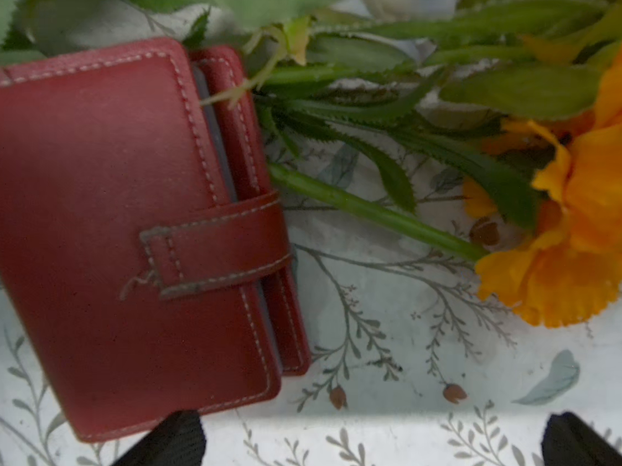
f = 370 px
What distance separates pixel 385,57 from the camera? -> Roughly 0.10 m from the viewpoint.
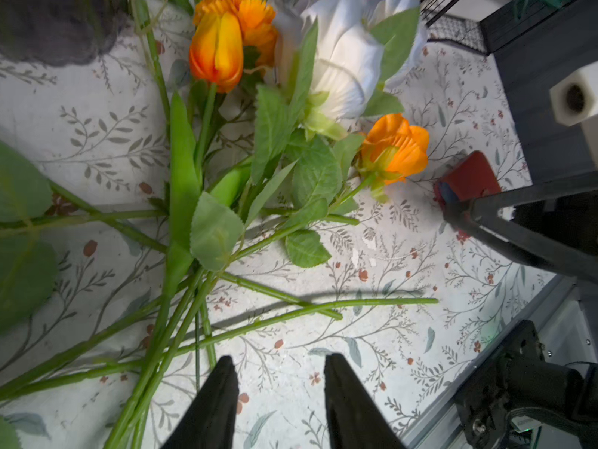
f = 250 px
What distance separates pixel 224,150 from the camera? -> Roughly 0.20 m from the viewpoint.
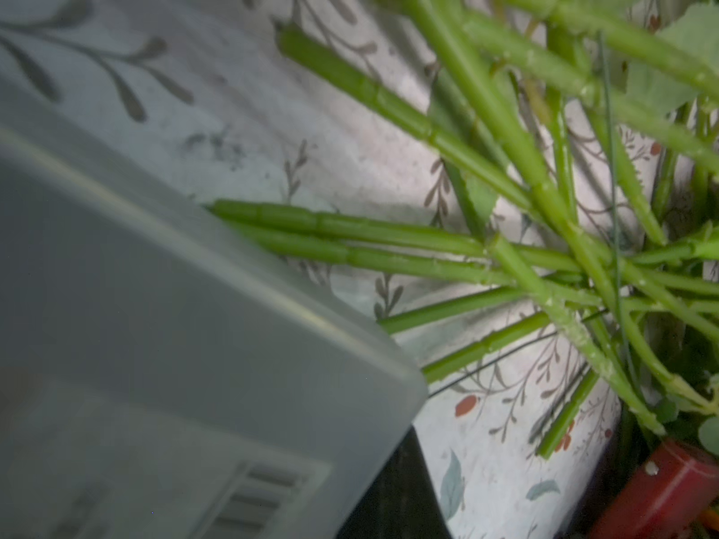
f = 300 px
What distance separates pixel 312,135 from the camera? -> Roughly 0.07 m from the viewpoint.
